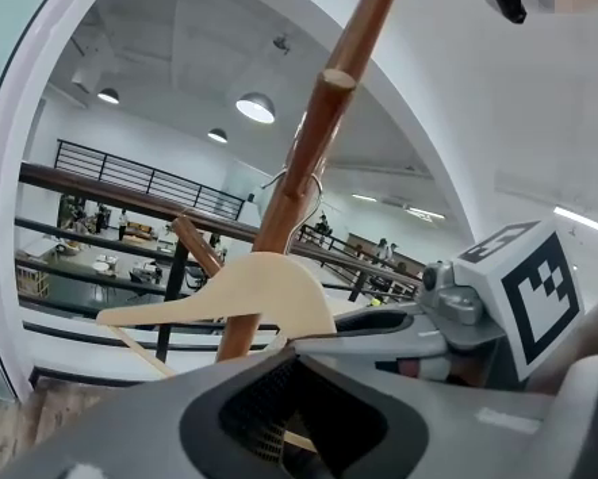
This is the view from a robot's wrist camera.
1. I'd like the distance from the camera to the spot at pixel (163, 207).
Estimated at 74.5 centimetres.
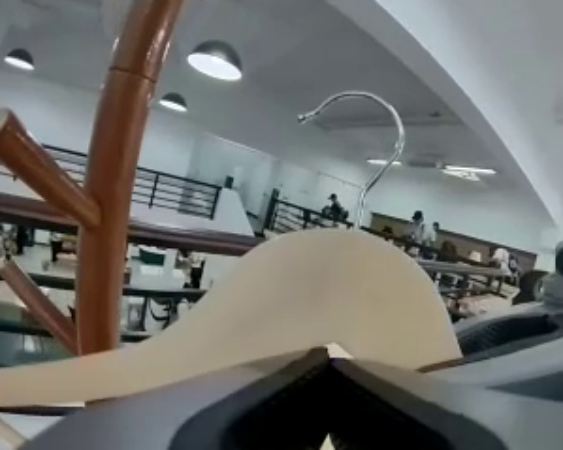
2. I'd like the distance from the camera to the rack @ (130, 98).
Estimated at 16.2 centimetres.
